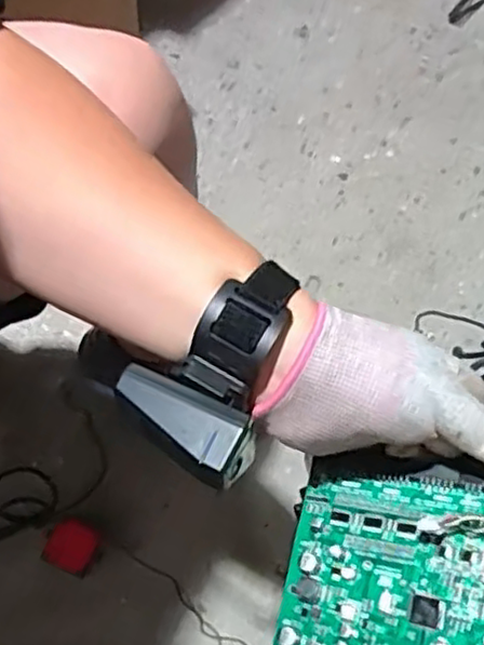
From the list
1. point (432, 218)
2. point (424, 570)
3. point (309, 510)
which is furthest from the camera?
point (432, 218)

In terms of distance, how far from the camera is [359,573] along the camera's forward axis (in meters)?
0.368

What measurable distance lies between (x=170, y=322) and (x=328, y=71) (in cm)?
85.0

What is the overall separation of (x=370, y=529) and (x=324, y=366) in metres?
0.108

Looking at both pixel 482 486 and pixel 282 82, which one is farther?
pixel 282 82

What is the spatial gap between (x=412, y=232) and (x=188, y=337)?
723mm

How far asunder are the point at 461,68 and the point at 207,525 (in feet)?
2.458

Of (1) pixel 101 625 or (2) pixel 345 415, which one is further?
(1) pixel 101 625

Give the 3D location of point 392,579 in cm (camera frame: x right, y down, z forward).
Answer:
(7.6, 13.2, 36.1)

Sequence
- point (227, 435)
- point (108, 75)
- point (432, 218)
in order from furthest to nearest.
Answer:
point (432, 218) > point (108, 75) > point (227, 435)

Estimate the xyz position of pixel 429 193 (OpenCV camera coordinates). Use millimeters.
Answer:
(262, -178, 1034)

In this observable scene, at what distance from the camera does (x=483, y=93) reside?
42.45 inches

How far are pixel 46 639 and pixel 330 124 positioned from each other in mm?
792

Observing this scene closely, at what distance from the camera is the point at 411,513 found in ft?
1.228

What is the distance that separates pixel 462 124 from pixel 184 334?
85.7 centimetres

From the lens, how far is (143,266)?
0.335 metres

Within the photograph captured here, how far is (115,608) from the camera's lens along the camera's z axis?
0.842 metres

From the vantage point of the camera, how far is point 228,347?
32.6cm

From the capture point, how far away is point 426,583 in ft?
1.165

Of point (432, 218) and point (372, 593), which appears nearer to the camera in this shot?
point (372, 593)

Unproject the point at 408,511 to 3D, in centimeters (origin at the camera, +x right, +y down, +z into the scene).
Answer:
(8.7, 10.0, 37.6)

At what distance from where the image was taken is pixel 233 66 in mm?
1045

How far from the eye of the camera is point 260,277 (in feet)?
1.109
